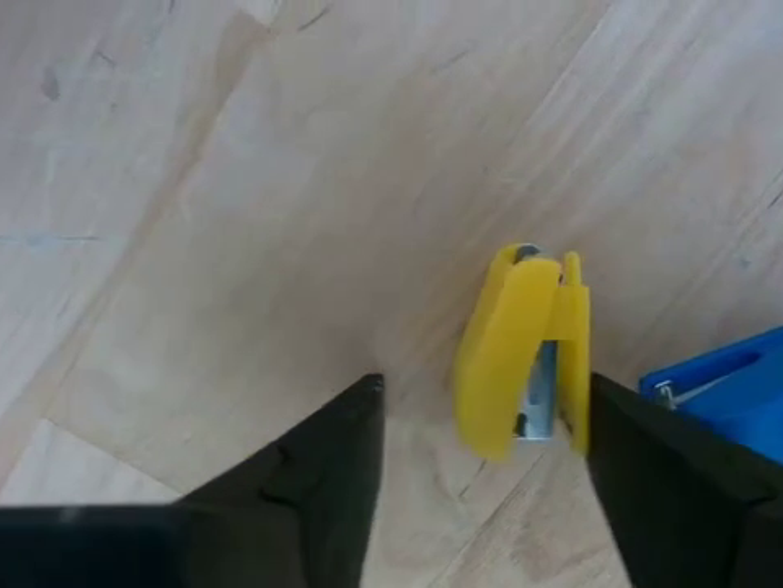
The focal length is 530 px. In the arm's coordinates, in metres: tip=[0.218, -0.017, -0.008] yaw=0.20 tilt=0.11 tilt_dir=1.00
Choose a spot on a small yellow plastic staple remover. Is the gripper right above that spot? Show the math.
Small yellow plastic staple remover: pixel (524, 353)
Going straight down, the gripper lands at: (478, 391)
Gap right in the picture ≈ 0.005 m
Gap up in the picture ≈ 0.014 m
Picture right, in the arm's axes = (cos(yaw), sin(yaw)) = (cos(0.20), sin(0.20)) = (0.980, 0.199)
Picture up, in the arm's axes = (-sin(yaw), cos(yaw)) = (-0.199, 0.980)
Move = gap right × picture right + gap up × picture up = 0.005 × (0.980, 0.199) + 0.014 × (-0.199, 0.980) = (0.002, 0.015) m
Goal = tip + move = (0.218, -0.017) + (0.002, 0.015) = (0.220, -0.002) m
Distance to move = √(0.002² + 0.015²) = 0.015 m
Lined up (within 0.02 m)? 0.015 < 0.02, so yes
